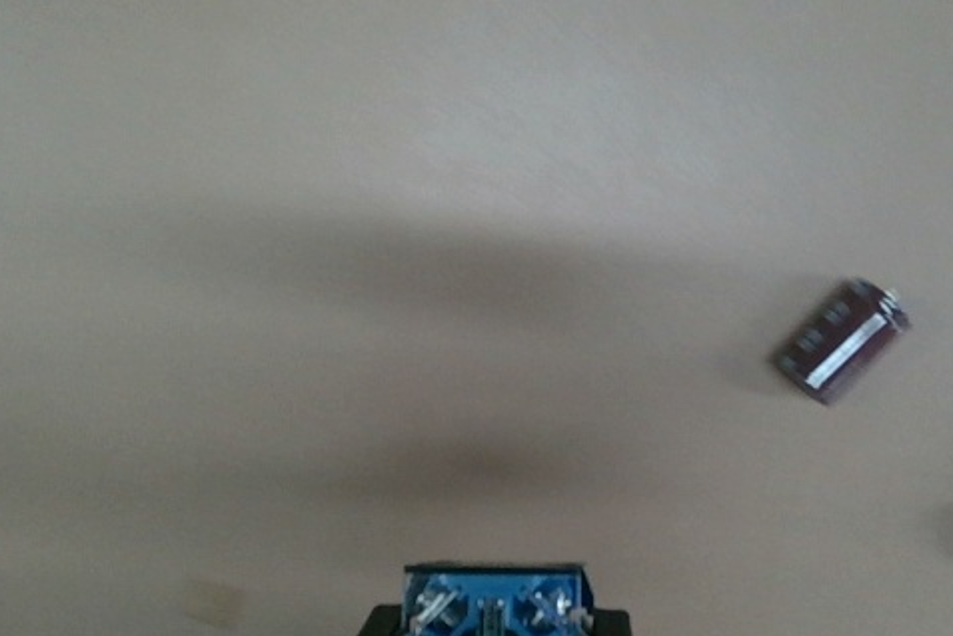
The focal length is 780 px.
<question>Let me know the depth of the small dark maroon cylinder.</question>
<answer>0.327 m</answer>
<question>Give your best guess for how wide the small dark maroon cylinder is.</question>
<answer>0.030 m</answer>
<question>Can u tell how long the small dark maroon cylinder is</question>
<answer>0.055 m</answer>
